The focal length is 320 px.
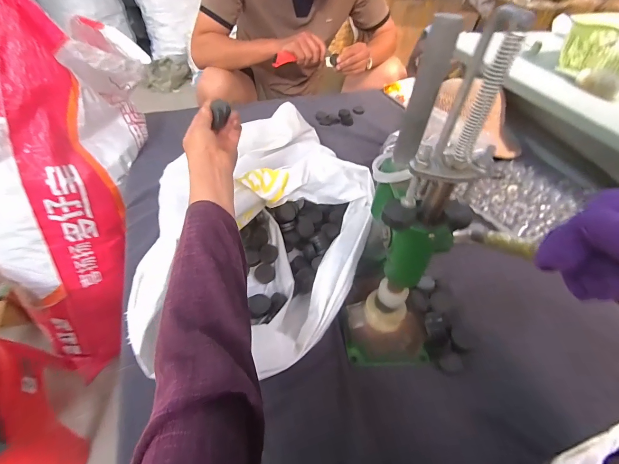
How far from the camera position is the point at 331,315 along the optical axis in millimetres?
440

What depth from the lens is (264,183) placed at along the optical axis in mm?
498

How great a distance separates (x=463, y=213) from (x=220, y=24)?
89.2 cm

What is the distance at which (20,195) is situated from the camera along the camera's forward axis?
611 millimetres

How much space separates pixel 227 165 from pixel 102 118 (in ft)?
1.421

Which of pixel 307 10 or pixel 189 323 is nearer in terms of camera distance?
pixel 189 323

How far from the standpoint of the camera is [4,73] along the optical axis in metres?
0.507

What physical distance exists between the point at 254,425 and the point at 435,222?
248 millimetres

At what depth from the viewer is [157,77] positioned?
205.2 centimetres

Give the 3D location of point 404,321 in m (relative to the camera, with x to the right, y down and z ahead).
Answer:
(0.133, 0.126, 0.457)

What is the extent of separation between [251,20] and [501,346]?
1.072 meters

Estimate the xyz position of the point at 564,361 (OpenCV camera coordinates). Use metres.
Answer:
(0.368, 0.187, 0.477)

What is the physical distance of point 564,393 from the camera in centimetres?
46.3

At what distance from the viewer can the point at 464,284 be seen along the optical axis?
21.13 inches

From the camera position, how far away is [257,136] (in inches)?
24.39

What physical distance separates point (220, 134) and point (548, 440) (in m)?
0.623

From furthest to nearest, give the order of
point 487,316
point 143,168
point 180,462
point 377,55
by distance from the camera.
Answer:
point 377,55 > point 143,168 > point 487,316 > point 180,462

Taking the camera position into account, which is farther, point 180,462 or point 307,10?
point 307,10

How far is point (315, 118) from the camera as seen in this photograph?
0.902 meters

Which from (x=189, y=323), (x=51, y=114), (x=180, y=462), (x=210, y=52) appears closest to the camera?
(x=180, y=462)

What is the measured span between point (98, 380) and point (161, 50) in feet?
7.363

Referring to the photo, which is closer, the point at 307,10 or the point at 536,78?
the point at 536,78

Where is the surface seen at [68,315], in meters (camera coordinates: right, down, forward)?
(-0.625, 0.214, 0.811)
